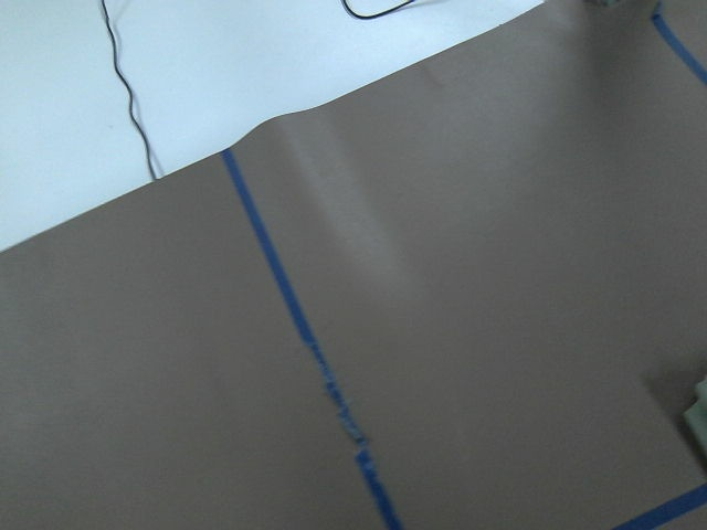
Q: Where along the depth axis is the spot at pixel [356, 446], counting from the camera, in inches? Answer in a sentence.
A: The distance from the camera to the spot at pixel [356, 446] is 13.5 inches.
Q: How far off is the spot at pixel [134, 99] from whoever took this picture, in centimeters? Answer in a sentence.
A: Along the camera's viewing axis, the spot at pixel [134, 99] is 59.7 centimeters out.
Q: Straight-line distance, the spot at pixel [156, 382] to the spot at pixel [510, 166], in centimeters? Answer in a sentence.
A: As the crow flies, the spot at pixel [156, 382] to the spot at pixel [510, 166] is 31.5 centimeters.
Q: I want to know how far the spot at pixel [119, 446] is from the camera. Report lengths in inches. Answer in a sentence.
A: The estimated depth of the spot at pixel [119, 446] from the camera is 14.0 inches.
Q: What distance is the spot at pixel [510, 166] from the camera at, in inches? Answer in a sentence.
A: From where the picture was taken, the spot at pixel [510, 166] is about 16.1 inches away.
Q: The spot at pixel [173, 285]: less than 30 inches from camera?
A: Yes.
